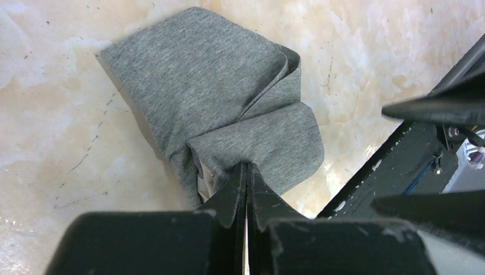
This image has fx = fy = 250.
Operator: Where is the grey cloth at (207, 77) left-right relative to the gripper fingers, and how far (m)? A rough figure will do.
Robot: left by 0.02
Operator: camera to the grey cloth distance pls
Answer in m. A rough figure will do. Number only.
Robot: 0.15
